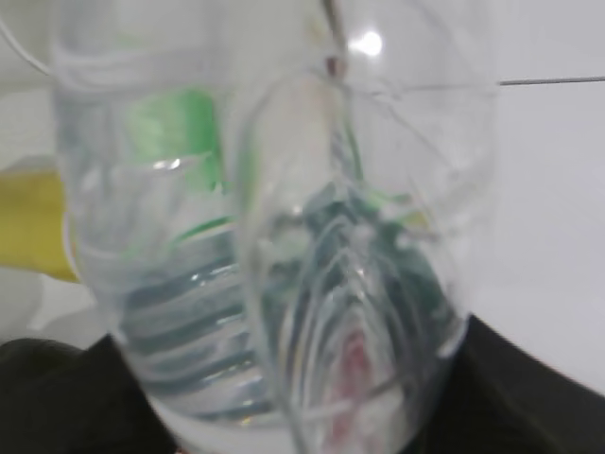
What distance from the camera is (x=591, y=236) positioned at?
35.2 cm

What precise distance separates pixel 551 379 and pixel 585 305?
331 millimetres

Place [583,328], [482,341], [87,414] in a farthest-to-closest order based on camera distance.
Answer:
1. [583,328]
2. [482,341]
3. [87,414]

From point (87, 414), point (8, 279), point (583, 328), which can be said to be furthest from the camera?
point (583, 328)

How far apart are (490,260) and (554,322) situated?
6.6cm

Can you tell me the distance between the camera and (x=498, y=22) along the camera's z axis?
37.6cm

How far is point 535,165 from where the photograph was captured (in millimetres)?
363

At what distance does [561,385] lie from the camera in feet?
0.24

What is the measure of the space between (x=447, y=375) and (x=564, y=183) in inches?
13.03

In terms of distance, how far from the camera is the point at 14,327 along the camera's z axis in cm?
25.4

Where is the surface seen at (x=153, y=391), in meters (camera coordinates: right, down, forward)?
(-0.025, 0.030, 0.076)

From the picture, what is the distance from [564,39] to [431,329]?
367mm

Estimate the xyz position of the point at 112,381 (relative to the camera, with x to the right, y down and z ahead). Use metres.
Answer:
(-0.030, 0.026, 0.072)

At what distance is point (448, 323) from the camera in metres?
0.09

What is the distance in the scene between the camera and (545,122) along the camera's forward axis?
365 millimetres

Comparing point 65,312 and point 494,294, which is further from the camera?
point 494,294

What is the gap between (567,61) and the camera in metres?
0.37

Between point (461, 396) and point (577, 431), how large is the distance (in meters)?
0.02

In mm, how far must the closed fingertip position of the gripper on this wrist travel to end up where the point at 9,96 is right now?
220

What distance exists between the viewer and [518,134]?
368mm

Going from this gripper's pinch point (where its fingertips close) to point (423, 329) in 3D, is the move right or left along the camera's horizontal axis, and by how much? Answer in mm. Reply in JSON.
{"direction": "right", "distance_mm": 25}

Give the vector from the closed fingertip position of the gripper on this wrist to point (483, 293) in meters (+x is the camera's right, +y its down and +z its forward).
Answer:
(0.139, 0.039, 0.237)

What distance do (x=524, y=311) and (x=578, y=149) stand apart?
0.427 feet

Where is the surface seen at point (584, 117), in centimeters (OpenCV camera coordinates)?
(21.5, -7.1, 35.9)

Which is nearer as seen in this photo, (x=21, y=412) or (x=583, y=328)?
(x=21, y=412)

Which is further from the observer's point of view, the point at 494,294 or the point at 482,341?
the point at 494,294

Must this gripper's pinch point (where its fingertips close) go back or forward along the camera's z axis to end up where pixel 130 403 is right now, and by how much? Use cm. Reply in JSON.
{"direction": "back", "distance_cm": 5.4}
